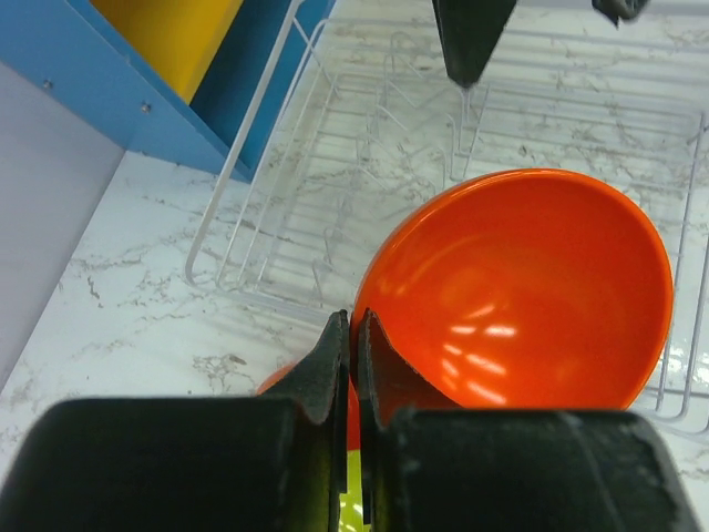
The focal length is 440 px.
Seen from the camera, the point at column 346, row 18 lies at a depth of 53.8 cm.
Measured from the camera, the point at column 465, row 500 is 3.0 cm away.
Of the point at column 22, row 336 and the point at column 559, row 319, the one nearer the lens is the point at column 559, row 319.
